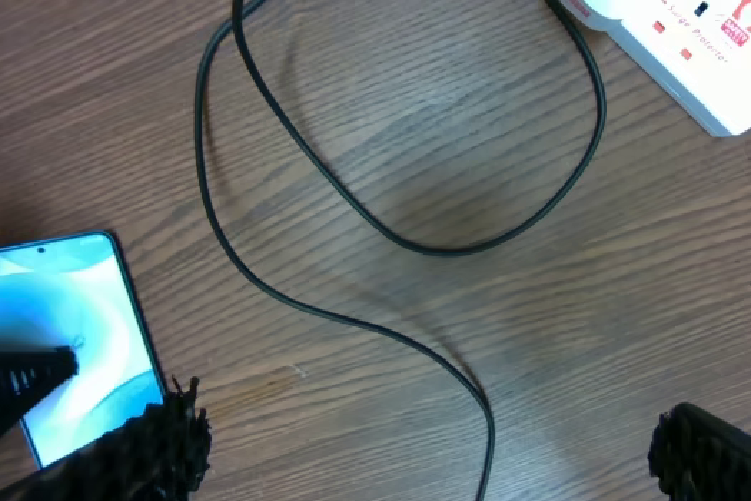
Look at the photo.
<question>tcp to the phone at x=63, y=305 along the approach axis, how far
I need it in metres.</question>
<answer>0.197</answer>
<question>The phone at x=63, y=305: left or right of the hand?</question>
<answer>left</answer>
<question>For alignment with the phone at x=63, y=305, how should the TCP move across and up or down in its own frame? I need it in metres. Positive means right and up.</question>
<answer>-0.259, -0.090</answer>
